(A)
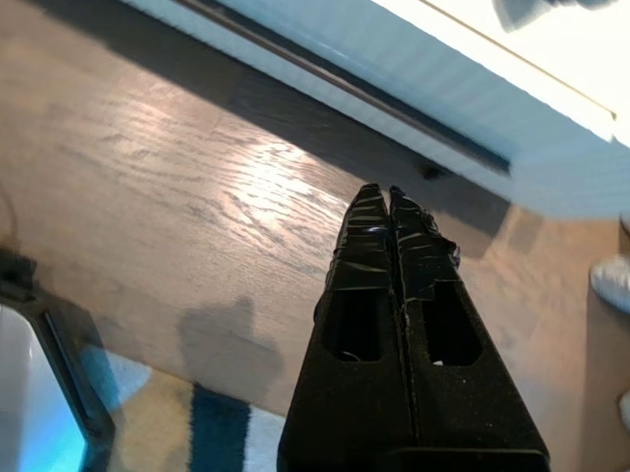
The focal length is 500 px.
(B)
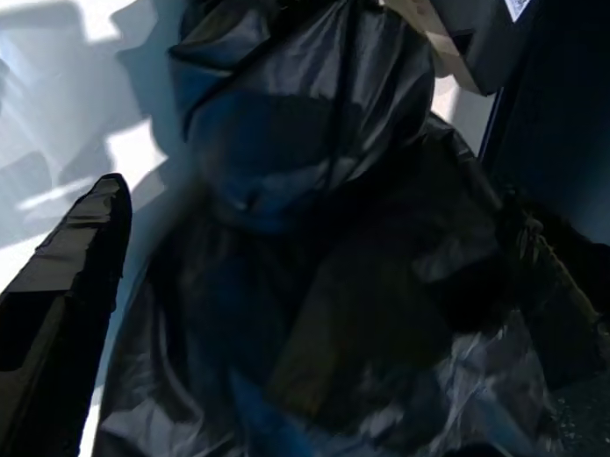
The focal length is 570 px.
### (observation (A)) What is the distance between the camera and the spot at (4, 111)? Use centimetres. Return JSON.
{"answer_cm": 73.3}

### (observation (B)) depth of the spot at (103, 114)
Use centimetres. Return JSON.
{"answer_cm": 16.8}

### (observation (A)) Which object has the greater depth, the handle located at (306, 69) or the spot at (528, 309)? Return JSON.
{"answer": "spot at (528, 309)"}

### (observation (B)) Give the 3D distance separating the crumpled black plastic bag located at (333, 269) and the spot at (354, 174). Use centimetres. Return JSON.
{"answer_cm": 2.9}

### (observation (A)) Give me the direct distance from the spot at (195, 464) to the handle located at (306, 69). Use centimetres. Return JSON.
{"answer_cm": 60.1}

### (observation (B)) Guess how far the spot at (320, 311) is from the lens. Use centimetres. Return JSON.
{"answer_cm": 16.2}

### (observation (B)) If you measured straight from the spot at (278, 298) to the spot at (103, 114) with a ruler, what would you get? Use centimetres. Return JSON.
{"answer_cm": 7.8}

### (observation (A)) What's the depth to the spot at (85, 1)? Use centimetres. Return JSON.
{"answer_cm": 74.1}

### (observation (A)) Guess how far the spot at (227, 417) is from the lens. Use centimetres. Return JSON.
{"answer_cm": 77.5}

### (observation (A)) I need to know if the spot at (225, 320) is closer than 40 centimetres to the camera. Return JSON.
{"answer": false}

